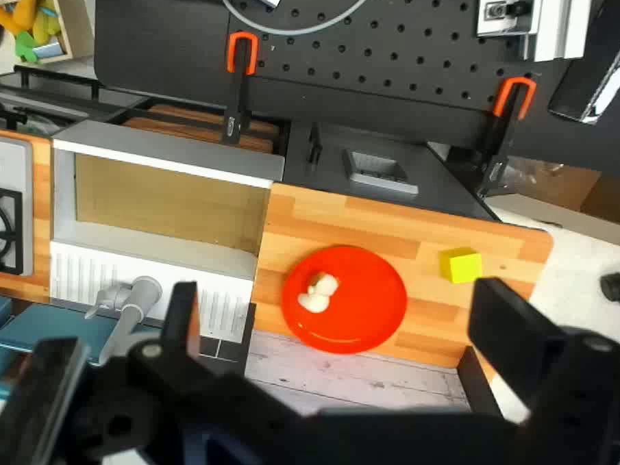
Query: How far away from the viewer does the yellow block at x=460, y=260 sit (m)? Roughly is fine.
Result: Estimated at 0.71 m.
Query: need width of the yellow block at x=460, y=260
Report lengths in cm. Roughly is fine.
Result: It measures about 6 cm.
